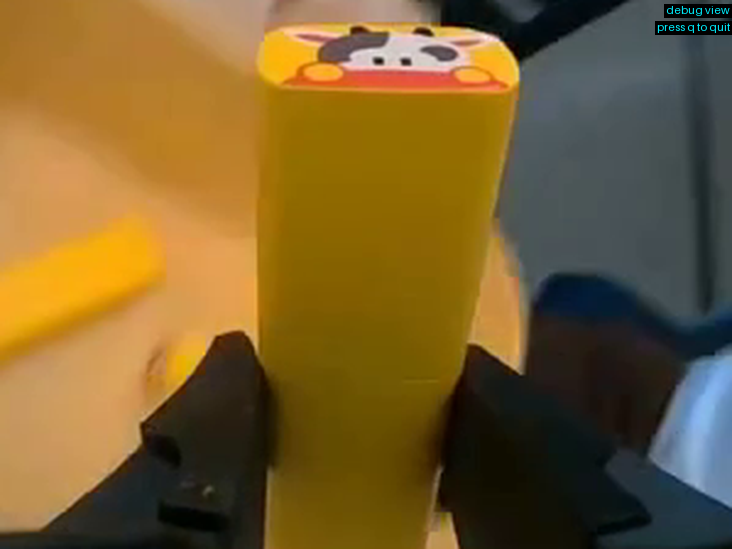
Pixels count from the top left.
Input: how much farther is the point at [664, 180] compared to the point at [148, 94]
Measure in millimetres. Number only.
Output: 1956
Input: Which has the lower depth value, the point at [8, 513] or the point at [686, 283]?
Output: point at [8, 513]
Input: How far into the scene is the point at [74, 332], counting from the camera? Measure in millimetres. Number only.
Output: 252
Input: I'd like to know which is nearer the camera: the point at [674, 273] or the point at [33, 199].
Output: point at [33, 199]
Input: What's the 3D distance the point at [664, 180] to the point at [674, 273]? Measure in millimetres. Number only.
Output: 266
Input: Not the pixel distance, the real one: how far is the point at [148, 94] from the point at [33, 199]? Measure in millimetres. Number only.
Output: 56
